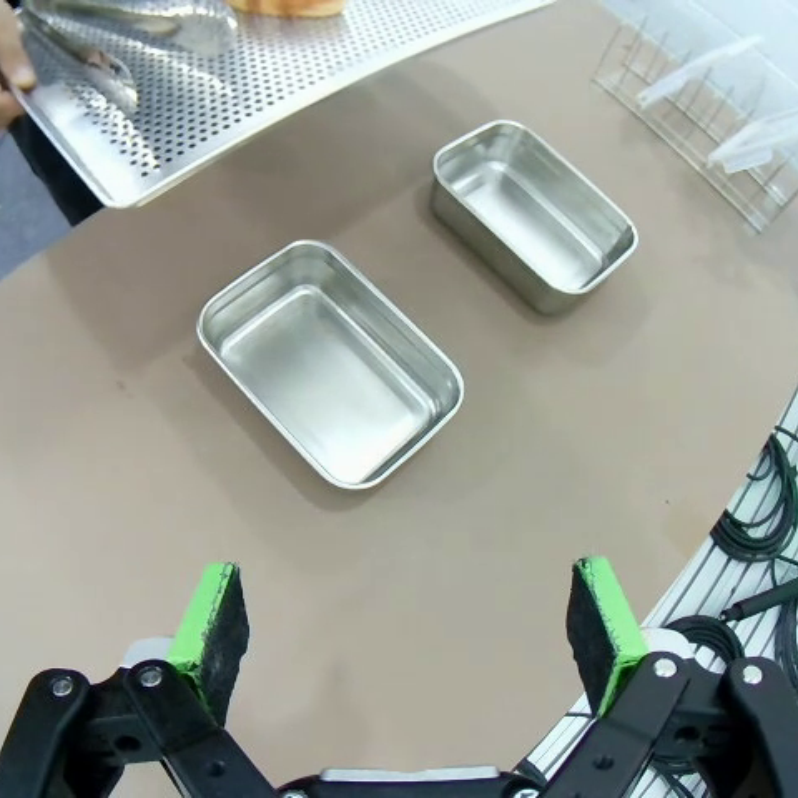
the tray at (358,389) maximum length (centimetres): 19.0
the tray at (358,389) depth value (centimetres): 47.8
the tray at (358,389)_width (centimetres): 12.7
